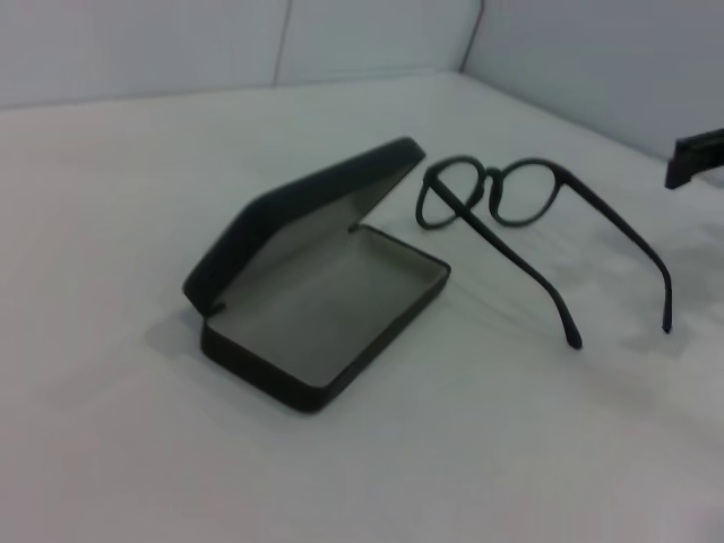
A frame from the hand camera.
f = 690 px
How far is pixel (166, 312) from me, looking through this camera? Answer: 0.329 m.
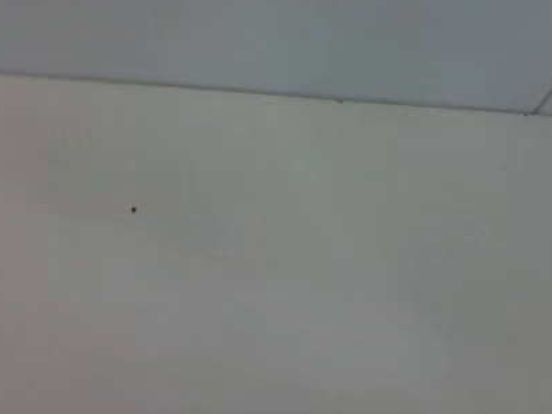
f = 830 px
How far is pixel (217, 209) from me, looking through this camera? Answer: 0.324 m.
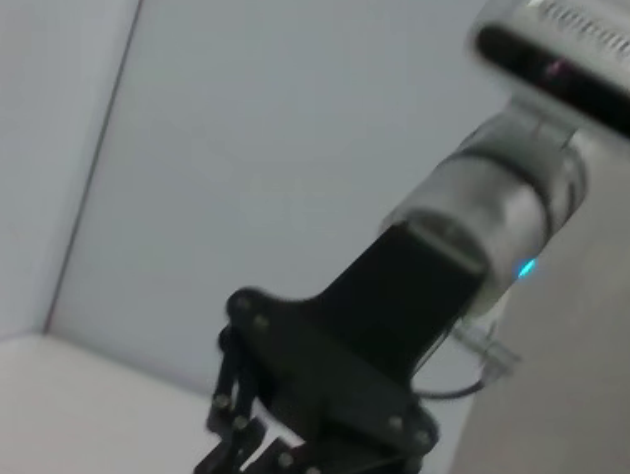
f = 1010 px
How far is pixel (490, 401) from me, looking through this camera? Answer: 1.883 m.
